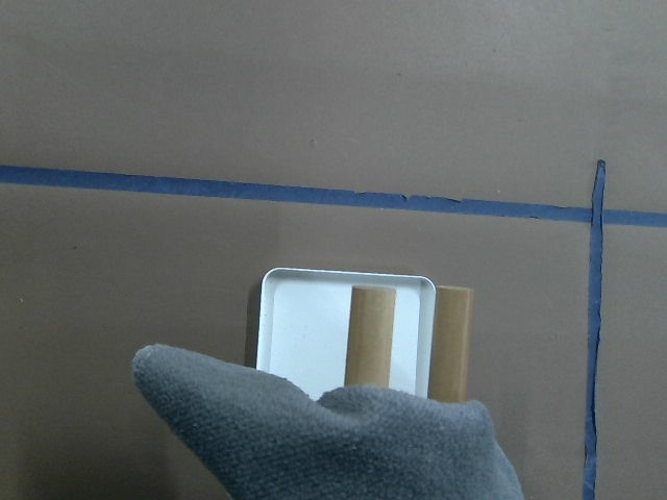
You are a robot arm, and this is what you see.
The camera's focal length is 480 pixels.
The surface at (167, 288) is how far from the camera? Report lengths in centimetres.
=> 28.5 centimetres
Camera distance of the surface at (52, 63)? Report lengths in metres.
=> 0.278 metres
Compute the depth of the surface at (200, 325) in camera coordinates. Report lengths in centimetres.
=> 28.7 centimetres
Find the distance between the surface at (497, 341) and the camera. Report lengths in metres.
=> 0.316 metres
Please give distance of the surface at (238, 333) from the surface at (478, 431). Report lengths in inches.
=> 7.1 inches
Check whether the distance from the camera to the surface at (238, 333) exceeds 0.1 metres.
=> Yep
